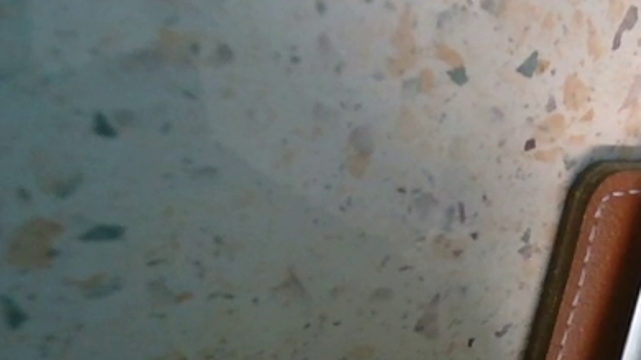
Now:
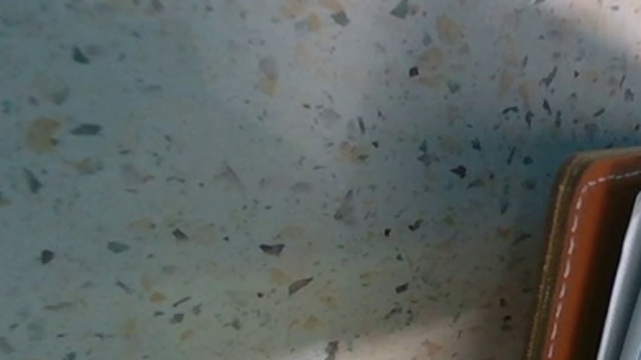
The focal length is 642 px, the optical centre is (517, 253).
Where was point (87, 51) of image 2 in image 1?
[116, 119]
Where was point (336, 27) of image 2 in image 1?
[451, 87]
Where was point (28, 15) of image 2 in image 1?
[29, 64]
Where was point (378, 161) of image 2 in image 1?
[474, 257]
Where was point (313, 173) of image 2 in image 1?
[396, 276]
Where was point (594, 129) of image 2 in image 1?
out of view
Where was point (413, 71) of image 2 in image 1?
[529, 144]
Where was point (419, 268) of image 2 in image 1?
out of view
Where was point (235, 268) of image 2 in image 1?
out of view
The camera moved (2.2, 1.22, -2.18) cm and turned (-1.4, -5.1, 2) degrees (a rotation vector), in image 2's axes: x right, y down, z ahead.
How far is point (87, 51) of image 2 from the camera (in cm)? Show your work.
In image 1: (116, 119)
Lens distortion: small
Without the rotation = (116, 119) rotated by (1.4, 5.1, -2) degrees = (185, 122)
Shift in x = 185 - 87 = 98 px
Pixels from centre = 185 - 517 = -332 px
Depth = (focal length · move right - pixels from centre · move ahead) / shift = (642 · 2.2 - (-332) · (-2.18)) / 98 = (1412.4 - 723.76) / 98 = 688.64 / 98 = 7.0 cm
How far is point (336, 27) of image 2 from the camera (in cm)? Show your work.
In image 1: (451, 87)
Lens distortion: small
Without the rotation = (451, 87) rotated by (1.4, 5.1, -2) degrees = (502, 73)
Shift in x = 502 - 336 = 166 px
Pixels from centre = 502 - 517 = -15 px
Depth = (focal length · move right - pixels from centre · move ahead) / shift = (642 · 2.2 - (-15) · (-2.18)) / 166 = (1412.4 - 32.7) / 166 = 1379.7 / 166 = 8.3 cm
